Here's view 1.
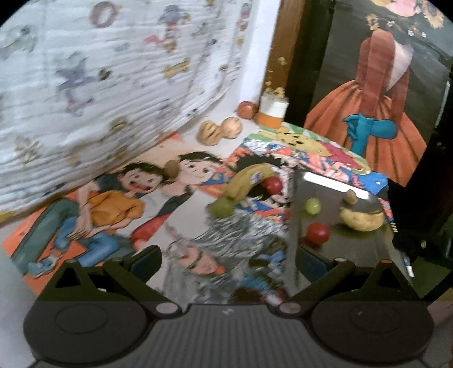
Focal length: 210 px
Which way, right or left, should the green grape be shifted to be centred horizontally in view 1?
left
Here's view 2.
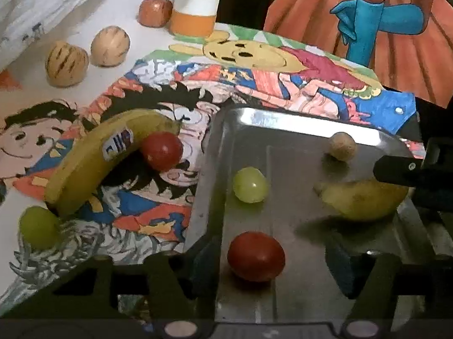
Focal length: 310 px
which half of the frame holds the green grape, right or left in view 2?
left
